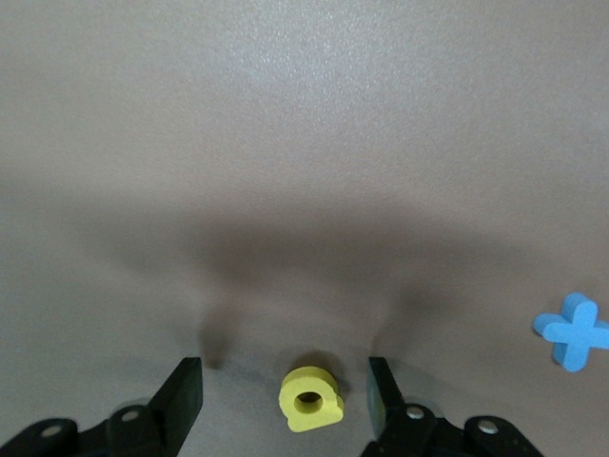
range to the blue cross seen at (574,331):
0.137 m
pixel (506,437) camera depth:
0.097 m
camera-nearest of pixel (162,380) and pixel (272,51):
pixel (272,51)
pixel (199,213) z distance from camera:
0.141 m
